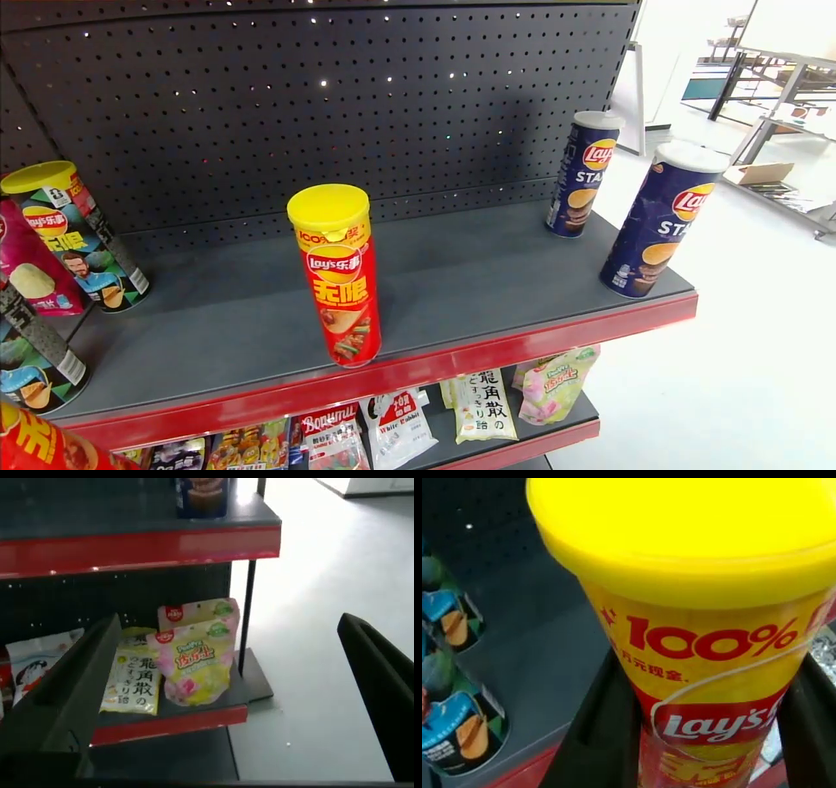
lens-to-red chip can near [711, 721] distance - 8.2 centimeters
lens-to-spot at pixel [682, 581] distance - 5.0 centimeters
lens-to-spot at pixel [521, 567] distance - 50.7 centimeters
